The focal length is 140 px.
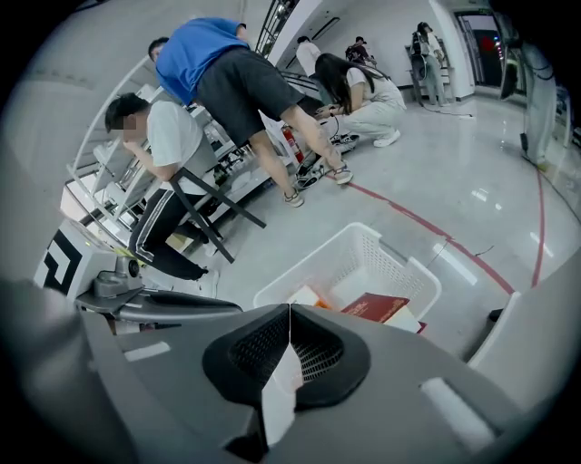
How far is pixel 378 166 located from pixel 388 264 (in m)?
0.812

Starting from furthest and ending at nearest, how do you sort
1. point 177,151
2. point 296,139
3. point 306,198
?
point 296,139, point 306,198, point 177,151

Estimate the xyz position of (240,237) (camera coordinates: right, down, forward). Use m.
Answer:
(-0.401, 0.012, 1.087)

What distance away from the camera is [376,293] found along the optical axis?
1.214 feet

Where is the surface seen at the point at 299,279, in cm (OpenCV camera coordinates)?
(2.7, 12.1, 37.4)

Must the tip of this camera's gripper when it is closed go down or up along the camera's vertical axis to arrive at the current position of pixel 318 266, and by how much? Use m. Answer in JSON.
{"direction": "down", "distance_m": 0.032}

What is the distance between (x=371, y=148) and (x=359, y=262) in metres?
1.124

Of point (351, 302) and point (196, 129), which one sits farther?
point (196, 129)

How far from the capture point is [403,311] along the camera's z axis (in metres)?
0.139

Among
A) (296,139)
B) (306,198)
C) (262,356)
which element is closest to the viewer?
(262,356)

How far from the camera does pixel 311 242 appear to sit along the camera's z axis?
2.190 feet

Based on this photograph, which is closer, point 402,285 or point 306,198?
point 402,285

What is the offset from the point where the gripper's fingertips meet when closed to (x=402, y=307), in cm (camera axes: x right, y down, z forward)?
(15.8, 4.2, 3.4)

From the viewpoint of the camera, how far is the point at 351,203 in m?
0.691

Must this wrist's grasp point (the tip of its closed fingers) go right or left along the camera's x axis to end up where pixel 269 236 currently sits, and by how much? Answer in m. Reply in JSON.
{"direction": "left", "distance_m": 0.124}

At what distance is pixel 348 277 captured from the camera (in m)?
0.450

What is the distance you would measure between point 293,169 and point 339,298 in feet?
4.770

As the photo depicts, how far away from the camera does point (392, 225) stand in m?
0.492

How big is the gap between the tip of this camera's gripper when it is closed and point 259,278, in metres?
0.628

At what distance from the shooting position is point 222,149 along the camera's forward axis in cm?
99.8

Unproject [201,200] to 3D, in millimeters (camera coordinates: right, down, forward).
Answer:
(-503, -207, 704)

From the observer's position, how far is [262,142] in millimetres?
673

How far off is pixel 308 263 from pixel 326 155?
0.655 m

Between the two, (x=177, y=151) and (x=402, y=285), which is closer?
(x=402, y=285)

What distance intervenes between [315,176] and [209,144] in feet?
2.535

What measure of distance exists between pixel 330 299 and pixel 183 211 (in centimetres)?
83.9

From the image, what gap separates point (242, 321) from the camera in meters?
0.075
